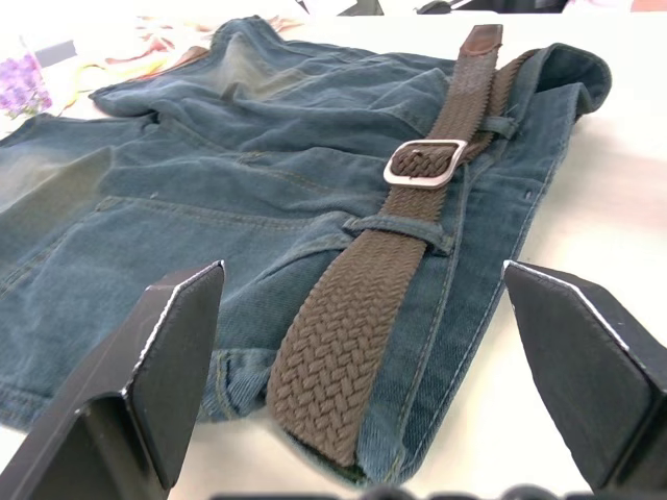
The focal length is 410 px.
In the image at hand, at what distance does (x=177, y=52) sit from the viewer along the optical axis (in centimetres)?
54.6

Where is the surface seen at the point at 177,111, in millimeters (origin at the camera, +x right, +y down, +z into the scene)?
(-135, -121, 352)

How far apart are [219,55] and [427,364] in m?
0.482

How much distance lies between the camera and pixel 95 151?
32.4cm

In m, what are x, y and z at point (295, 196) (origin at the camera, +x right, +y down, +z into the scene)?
(-0.023, -0.034, 0.252)

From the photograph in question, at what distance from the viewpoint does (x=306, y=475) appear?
139mm

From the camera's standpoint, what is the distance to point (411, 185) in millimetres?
228

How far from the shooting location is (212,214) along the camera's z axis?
25.2 centimetres

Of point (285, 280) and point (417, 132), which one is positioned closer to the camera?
point (285, 280)

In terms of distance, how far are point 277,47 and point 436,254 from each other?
40.1 cm

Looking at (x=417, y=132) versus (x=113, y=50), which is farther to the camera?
(x=113, y=50)

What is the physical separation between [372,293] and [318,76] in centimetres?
31.9

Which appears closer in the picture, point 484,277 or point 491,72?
point 484,277

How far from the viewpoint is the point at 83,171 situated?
0.310m

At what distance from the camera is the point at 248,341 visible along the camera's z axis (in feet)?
0.534

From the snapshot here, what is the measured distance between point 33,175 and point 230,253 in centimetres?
21.6

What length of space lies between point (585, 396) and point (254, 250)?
0.589 feet

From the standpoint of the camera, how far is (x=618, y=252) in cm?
19.3

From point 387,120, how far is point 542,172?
115mm

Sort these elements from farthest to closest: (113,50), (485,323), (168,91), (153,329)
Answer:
(113,50), (168,91), (485,323), (153,329)

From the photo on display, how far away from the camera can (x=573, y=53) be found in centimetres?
26.5

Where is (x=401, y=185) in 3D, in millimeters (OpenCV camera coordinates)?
(38, -37, 232)

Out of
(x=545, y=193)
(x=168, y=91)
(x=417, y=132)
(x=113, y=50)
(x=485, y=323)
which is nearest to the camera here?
(x=485, y=323)
